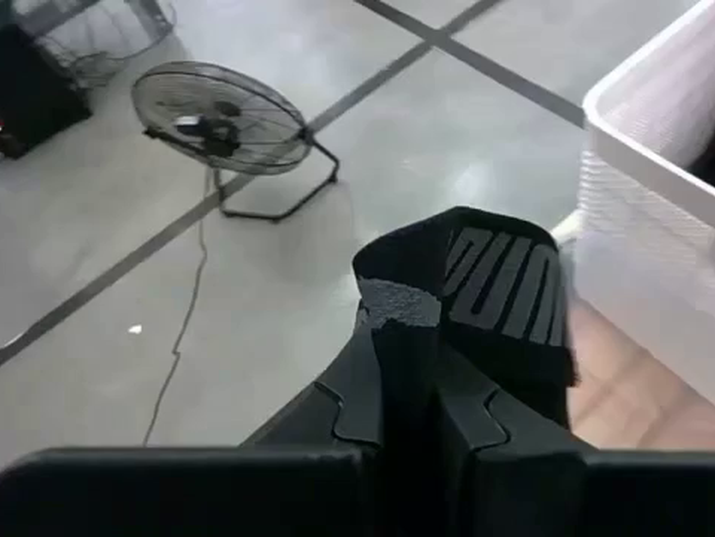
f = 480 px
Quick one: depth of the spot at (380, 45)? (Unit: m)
2.027m
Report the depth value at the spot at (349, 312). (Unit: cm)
142.8cm
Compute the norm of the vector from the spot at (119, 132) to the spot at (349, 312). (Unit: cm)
149.5cm
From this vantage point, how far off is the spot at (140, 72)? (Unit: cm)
238.1cm
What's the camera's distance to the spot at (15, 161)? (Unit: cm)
224.8cm
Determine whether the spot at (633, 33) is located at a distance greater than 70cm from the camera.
Yes
